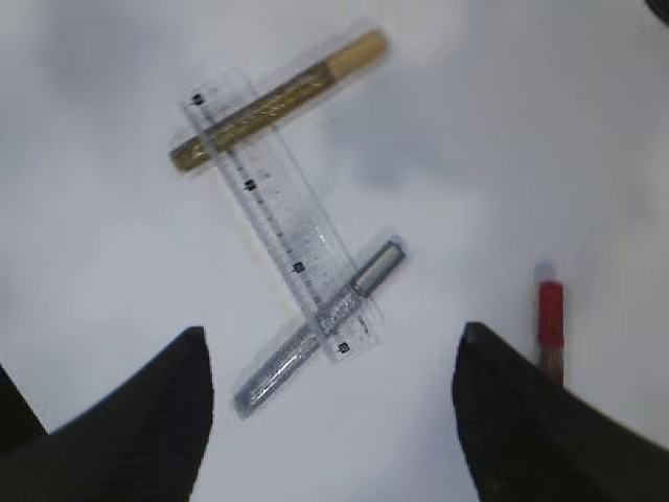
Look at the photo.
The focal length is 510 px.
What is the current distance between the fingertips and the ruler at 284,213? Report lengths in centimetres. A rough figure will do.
Roughly 17 cm.
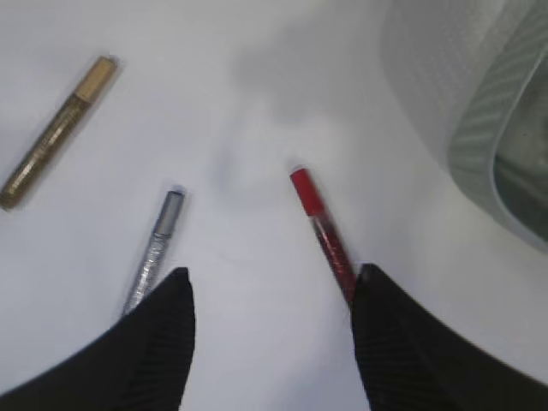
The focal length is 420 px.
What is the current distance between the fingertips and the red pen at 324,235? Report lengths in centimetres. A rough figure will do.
Roughly 18 cm.
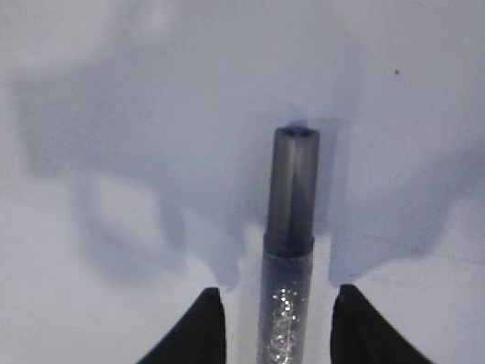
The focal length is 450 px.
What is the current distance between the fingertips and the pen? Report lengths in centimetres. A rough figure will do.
Roughly 1 cm.
